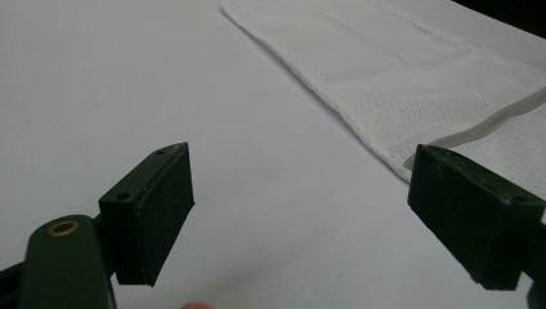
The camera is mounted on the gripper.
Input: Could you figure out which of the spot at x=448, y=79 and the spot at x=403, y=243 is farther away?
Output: The spot at x=448, y=79
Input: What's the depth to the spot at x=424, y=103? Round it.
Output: 0.27 m
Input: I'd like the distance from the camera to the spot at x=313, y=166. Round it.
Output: 0.20 m
